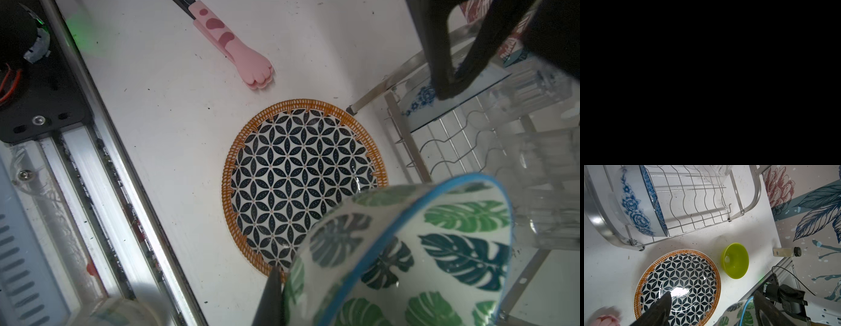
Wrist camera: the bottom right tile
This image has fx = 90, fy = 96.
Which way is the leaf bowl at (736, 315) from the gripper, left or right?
right

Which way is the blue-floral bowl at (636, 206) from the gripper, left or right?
left

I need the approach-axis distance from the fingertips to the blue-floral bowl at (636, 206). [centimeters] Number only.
6.9

